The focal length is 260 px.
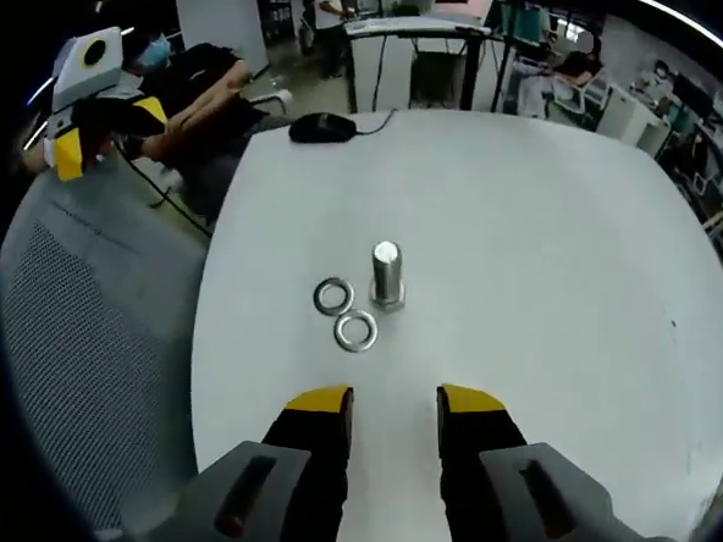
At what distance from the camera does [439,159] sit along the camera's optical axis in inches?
12.71

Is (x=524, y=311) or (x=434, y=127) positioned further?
(x=434, y=127)

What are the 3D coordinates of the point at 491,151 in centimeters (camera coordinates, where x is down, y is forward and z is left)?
(-18.5, 33.1, -19.5)

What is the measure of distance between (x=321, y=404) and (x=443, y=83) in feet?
7.488

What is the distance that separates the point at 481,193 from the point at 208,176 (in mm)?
831

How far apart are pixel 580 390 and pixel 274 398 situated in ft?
0.893

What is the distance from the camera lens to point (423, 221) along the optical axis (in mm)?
265

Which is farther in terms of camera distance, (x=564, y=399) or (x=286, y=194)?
(x=286, y=194)

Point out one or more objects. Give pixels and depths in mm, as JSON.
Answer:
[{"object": "white table", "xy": [550, 263], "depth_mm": 224}, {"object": "threaded stud", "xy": [386, 274], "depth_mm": 174}]

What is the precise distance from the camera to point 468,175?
30.3 cm

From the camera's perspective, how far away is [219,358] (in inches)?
8.14

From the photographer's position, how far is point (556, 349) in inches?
7.01

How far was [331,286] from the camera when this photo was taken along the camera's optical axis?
23.3cm

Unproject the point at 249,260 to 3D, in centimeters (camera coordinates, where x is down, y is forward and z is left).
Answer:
(-1.1, 26.1, 12.0)

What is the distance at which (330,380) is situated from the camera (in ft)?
0.627

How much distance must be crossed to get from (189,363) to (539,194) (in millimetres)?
473

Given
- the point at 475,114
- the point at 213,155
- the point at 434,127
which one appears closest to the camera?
the point at 434,127

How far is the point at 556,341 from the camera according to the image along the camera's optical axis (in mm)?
182
